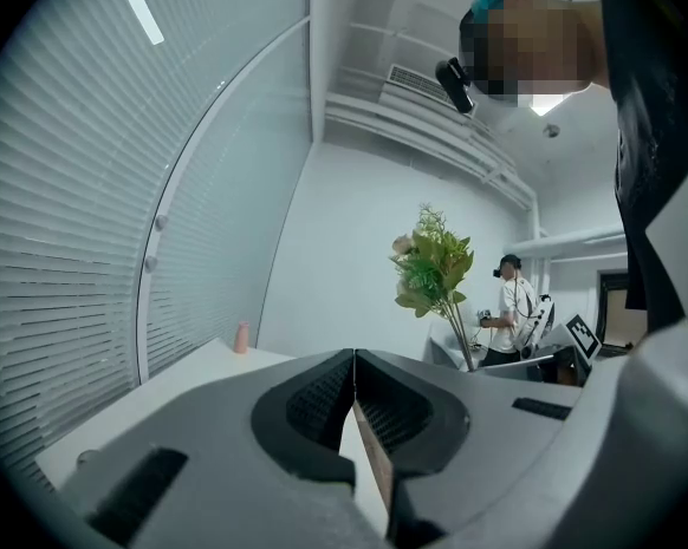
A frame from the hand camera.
Is the spot at column 200, row 358 nearer than 0.9 metres to the camera or not? (yes/no) Yes
Depth of the spot at column 394, row 214 from the viewer? Measure in meters. Leave out the unit. 1.77
Which is further into the scene, the spot at column 377, row 106 or the spot at column 424, row 182? spot at column 424, row 182
Camera-to-spot at column 289, row 162 range? Measure in meters. Leave out the unit. 1.17
Q: distance between the spot at column 394, row 214 and the spot at column 289, row 162? Measure in meters. Leave out the unit. 1.15
